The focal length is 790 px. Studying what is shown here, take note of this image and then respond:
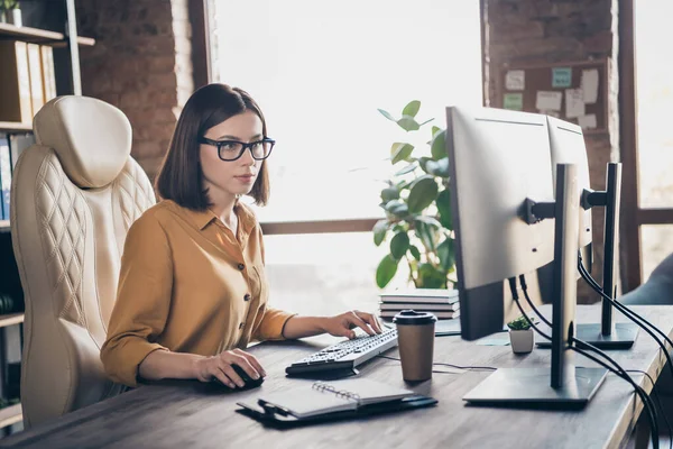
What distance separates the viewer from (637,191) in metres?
3.78

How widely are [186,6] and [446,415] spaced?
3718 mm

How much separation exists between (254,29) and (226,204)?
2812mm

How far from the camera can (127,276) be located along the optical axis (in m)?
1.65

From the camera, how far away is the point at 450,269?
3510mm

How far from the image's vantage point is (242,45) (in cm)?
452

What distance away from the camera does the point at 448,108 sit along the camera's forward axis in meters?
1.13

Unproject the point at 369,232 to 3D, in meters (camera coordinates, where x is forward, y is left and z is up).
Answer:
(4.23, -0.18, -0.05)

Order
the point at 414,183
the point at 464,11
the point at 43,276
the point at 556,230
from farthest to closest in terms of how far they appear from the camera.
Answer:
the point at 464,11 → the point at 414,183 → the point at 43,276 → the point at 556,230

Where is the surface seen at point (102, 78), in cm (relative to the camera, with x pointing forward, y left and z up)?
(442, 131, 82)

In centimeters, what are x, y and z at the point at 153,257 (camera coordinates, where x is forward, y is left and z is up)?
(168, 39, -7)

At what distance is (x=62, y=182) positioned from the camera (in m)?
1.94

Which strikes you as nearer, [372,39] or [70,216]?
[70,216]

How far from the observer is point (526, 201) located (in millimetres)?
1274

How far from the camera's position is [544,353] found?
165 cm

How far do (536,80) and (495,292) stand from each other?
270cm

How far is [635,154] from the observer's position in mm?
3787

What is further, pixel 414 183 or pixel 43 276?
pixel 414 183

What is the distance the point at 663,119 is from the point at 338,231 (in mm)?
1719

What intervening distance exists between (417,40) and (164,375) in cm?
304

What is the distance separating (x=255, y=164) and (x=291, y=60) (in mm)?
2730

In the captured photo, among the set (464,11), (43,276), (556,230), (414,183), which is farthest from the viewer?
(464,11)

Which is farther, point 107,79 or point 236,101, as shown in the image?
point 107,79
